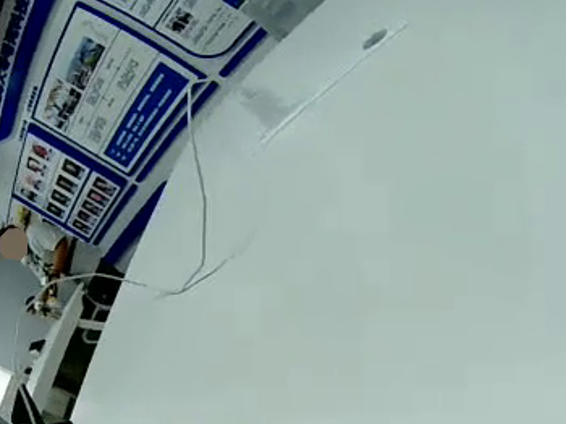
Say the depth of the point at <201, 397>. Round it. Don't use digits. twenty-three centimetres
Estimate the camera's range to the point at <162, 73>. Round it. Don't use digits. two hundred twelve centimetres
What's the depth of the point at <490, 321> in this frame? Round it. Don't use digits. twelve centimetres
How far off is the point at <299, 313> from whoever took this picture? Round it. Don't use digits. twenty-one centimetres
What's the distance to the point at <63, 348> from the camera position? Round it. Don't use digits. one hundred sixty-five centimetres
